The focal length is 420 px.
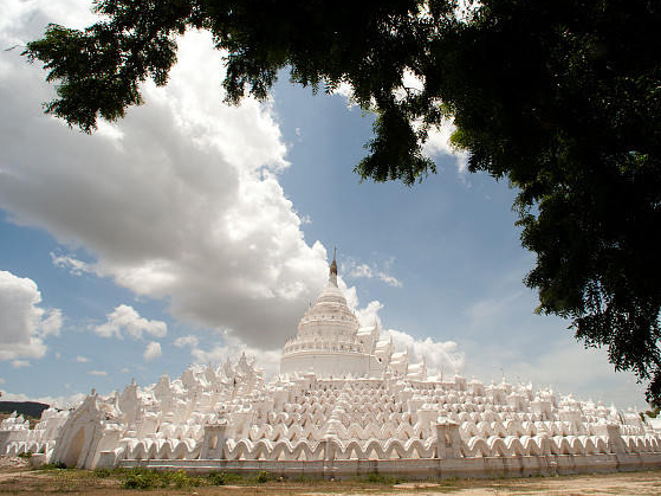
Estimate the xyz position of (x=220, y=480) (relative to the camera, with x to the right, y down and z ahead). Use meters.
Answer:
(-3.89, 8.50, 16.37)

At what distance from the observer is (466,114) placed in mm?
7301

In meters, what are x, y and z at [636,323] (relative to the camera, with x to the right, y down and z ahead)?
(5.97, 1.48, 7.55)

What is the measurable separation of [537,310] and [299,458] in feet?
39.4

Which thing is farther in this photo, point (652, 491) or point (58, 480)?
point (58, 480)

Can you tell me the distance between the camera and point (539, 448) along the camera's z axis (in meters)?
18.4

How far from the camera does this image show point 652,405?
7.36m

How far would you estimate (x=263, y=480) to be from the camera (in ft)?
53.6

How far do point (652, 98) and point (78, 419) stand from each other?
28.2 m

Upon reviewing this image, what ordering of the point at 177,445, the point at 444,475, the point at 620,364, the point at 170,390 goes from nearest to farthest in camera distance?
the point at 620,364 → the point at 444,475 → the point at 177,445 → the point at 170,390

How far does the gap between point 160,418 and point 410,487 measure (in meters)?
21.7

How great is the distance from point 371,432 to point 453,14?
810 inches

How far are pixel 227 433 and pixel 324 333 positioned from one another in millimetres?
30827

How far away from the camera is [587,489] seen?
1319 centimetres

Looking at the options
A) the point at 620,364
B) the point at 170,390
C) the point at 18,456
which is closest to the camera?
the point at 620,364

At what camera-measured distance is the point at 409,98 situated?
356 inches

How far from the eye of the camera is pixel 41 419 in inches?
1430

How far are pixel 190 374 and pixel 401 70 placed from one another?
137 ft

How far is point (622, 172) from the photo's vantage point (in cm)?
610

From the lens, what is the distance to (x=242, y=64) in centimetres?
893

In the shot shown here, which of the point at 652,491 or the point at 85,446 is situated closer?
the point at 652,491

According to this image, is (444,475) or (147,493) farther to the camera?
(444,475)

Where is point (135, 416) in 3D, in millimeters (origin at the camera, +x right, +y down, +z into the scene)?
(-12299, 10783, 29251)
